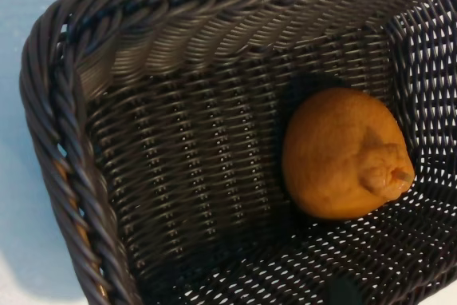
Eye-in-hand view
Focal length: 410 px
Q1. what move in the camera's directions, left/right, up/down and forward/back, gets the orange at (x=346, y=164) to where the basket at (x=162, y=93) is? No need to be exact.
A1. 7 cm left / 3 cm up / 0 cm back.

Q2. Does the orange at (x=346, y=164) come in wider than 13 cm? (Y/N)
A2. N.

